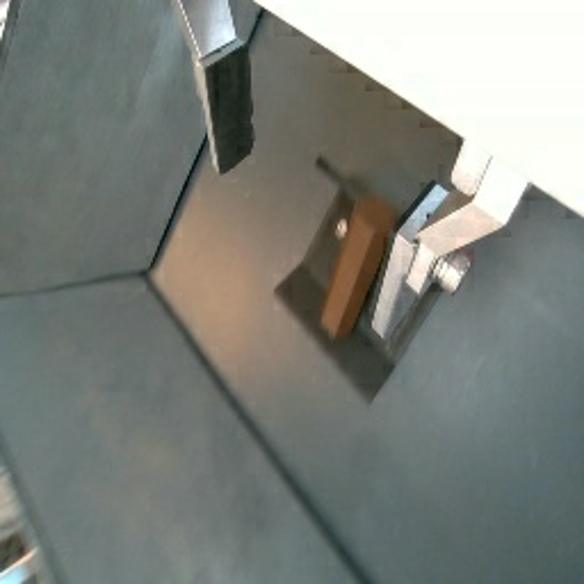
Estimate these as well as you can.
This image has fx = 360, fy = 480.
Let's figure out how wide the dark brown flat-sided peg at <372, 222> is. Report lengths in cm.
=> 3.0 cm
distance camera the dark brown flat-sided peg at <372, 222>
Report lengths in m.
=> 0.256 m
